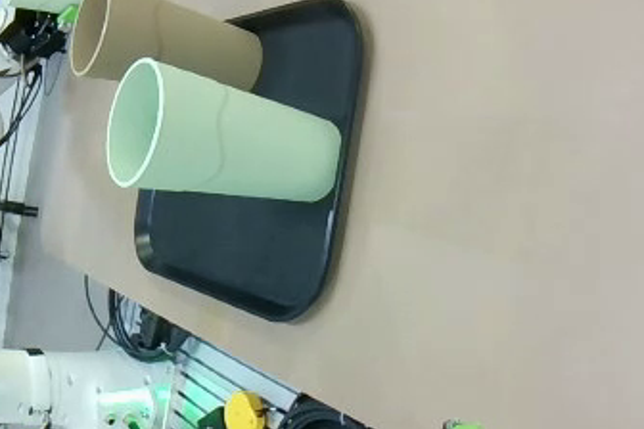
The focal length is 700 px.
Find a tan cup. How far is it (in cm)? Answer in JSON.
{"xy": [127, 23], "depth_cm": 53.2}
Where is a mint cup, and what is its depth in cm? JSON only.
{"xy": [186, 133], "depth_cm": 42.9}
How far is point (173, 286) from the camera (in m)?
0.720
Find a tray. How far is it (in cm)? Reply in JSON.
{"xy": [259, 253], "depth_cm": 59.3}
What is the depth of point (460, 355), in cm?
40.5
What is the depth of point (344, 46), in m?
0.526
